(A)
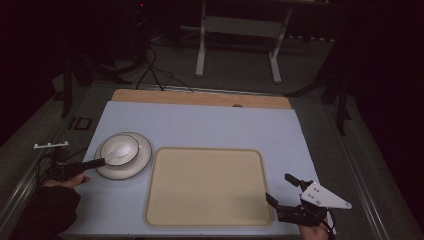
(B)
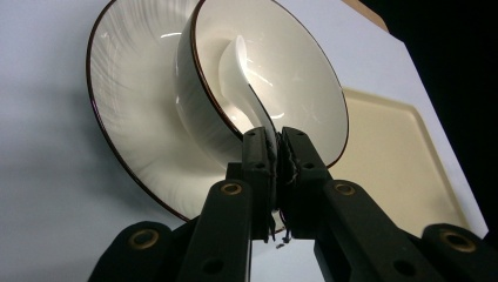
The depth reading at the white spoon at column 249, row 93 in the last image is 12.6 cm.
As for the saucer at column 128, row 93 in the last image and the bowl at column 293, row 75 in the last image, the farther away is the bowl.
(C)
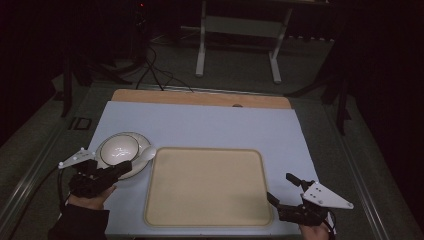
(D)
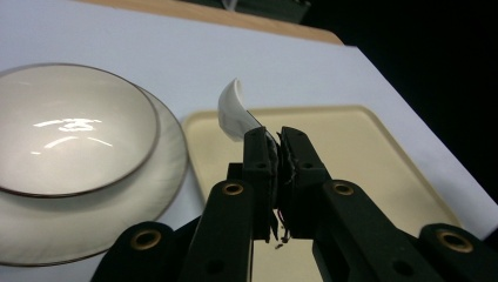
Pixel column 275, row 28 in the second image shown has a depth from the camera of 17.0 cm.
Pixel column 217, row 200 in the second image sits 6.7 cm from the camera.
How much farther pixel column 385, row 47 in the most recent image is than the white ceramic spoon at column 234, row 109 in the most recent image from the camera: 94.7 cm.
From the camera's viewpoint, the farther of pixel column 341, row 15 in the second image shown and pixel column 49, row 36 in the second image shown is pixel column 341, row 15 in the second image shown.
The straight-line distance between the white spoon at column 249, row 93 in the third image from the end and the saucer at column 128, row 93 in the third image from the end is 7.1 cm.
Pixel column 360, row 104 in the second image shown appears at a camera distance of 36.3 cm.
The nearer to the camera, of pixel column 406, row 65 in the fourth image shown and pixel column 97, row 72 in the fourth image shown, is pixel column 97, row 72 in the fourth image shown.
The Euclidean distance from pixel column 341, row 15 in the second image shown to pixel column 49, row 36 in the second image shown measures 45.3 cm.
